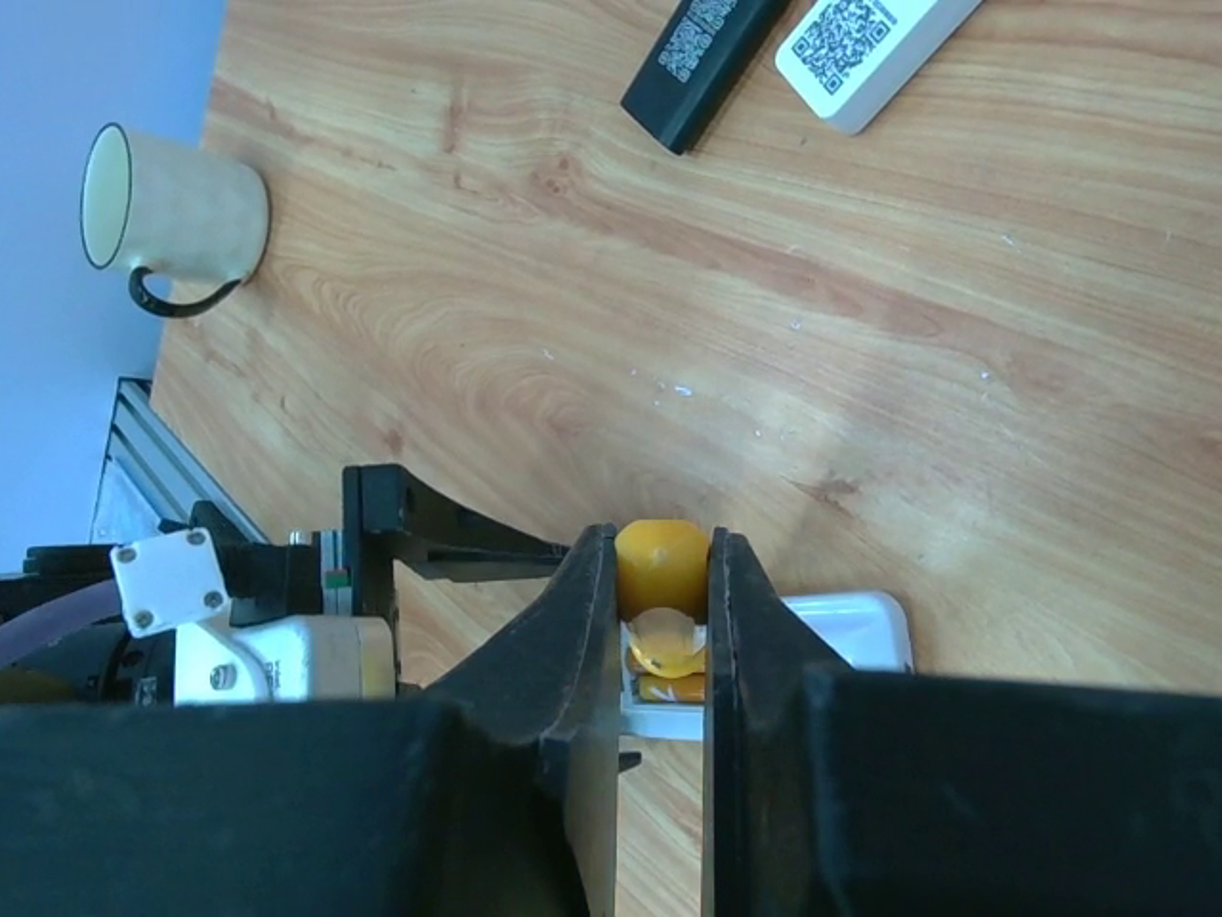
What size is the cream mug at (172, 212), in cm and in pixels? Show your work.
Real size ≈ 10.7 cm
Edge pixels: (144, 307), (192, 148)
Size in the image = √((192 - 144)² + (307 - 148)²) = 166 px
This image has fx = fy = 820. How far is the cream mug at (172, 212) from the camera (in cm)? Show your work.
Distance from the camera = focal length × real size / size in the image = 820 × 10.7 / 166 = 52.9 cm
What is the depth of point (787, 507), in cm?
28.9
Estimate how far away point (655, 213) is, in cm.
33.2
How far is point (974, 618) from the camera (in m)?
0.247
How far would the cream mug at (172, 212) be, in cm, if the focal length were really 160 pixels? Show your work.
Distance from the camera = focal length × real size / size in the image = 160 × 10.7 / 166 = 10.3 cm
